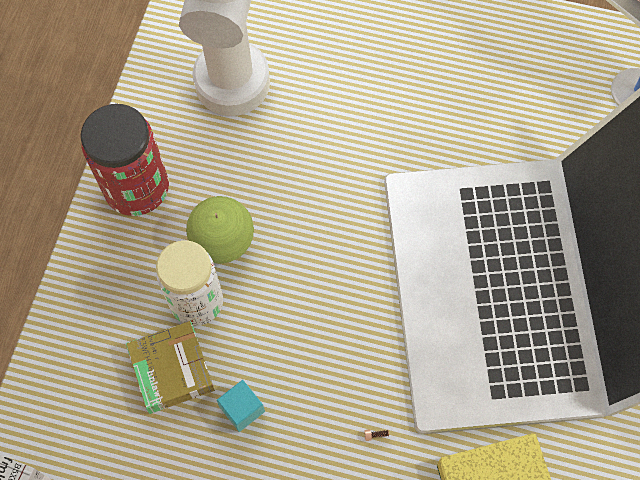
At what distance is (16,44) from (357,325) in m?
1.416

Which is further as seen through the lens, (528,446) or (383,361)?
(383,361)

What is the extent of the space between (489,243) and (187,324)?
1.213 ft

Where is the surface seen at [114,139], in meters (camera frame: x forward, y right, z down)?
(1.173, -0.228, -0.111)

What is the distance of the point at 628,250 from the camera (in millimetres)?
1161

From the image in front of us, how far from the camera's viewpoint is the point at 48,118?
2268 mm

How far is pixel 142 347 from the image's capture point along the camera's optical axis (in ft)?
3.953

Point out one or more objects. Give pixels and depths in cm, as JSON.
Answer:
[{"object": "laptop", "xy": [523, 283], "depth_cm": 124.3}]

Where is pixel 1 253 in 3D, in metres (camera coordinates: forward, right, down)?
(2.151, -0.648, 0.027)

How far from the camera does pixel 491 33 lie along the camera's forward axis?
1388 millimetres

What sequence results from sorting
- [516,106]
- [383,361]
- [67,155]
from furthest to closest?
[67,155], [516,106], [383,361]

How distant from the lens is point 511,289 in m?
1.240

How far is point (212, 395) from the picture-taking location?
1.210m

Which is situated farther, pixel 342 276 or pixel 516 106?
pixel 516 106

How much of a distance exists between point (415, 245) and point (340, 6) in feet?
1.178

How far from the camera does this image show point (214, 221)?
1213mm

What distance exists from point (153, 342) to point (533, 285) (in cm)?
44.7

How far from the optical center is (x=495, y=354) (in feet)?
3.971
